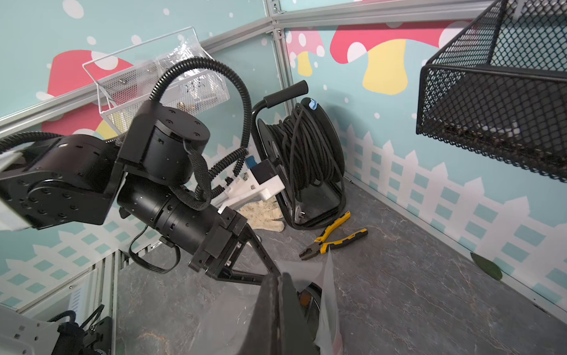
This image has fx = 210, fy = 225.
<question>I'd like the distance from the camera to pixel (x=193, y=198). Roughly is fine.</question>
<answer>About 24 cm.</answer>
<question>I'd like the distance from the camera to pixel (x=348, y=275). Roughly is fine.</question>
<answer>About 47 cm.</answer>
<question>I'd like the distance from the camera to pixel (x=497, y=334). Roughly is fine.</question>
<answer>About 36 cm.</answer>
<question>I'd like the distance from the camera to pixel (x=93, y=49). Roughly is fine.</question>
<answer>About 45 cm.</answer>
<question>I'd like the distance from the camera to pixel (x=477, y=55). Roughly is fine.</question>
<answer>About 26 cm.</answer>
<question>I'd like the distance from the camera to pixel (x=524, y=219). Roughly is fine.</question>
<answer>About 37 cm.</answer>
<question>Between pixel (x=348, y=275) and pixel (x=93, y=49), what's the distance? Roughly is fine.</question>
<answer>About 73 cm.</answer>
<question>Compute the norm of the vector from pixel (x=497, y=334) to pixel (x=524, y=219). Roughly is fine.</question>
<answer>About 18 cm.</answer>
